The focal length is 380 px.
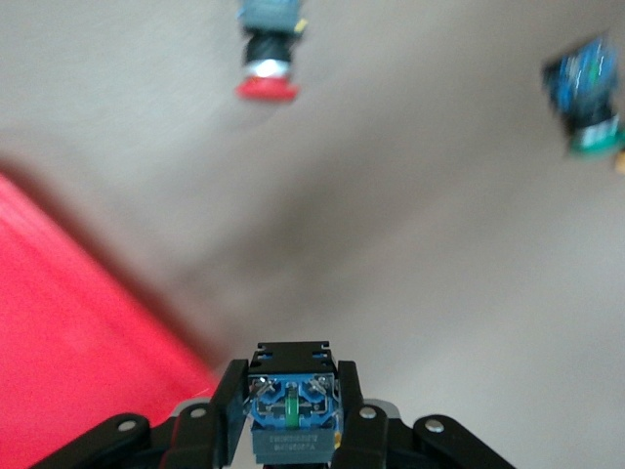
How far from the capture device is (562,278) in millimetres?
354

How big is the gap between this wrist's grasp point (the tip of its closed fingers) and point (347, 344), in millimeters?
174

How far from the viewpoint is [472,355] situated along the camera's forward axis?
14.35 inches

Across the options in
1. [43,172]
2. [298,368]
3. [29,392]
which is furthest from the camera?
[29,392]

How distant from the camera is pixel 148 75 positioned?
0.767ft

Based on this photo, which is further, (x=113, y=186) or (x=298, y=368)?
(x=113, y=186)

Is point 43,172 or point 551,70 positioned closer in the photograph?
point 43,172

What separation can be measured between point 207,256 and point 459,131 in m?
0.21

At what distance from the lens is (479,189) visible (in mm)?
306

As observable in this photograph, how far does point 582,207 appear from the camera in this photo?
0.33 metres

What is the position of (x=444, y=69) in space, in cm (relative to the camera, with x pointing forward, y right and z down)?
(26.9, 9.2, -12.1)

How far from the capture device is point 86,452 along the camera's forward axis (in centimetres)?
9.5

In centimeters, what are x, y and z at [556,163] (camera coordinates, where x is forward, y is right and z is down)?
(31.2, 20.0, -6.2)

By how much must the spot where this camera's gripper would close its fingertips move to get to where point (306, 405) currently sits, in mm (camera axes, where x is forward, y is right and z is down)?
(-22, 7, 1)

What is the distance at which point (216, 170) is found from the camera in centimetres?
26.0

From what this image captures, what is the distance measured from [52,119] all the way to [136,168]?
2.14 inches

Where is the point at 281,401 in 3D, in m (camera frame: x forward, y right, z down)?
(0.142, -0.013, 0.061)

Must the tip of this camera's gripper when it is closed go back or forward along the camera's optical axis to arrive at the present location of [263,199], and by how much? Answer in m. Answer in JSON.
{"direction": "forward", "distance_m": 0.109}

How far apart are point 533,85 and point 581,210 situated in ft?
0.41

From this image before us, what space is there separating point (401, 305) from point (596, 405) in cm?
29.2

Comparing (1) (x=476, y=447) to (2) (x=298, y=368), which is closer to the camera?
(1) (x=476, y=447)

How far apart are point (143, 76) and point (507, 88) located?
0.26 m

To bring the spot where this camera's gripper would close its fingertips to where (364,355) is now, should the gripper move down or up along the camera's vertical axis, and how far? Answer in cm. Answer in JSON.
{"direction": "down", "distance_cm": 4.2}

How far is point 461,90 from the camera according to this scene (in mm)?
276

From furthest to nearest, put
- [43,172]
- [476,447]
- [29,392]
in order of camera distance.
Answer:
1. [29,392]
2. [43,172]
3. [476,447]

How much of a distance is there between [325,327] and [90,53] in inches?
10.00

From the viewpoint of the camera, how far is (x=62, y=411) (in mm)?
284
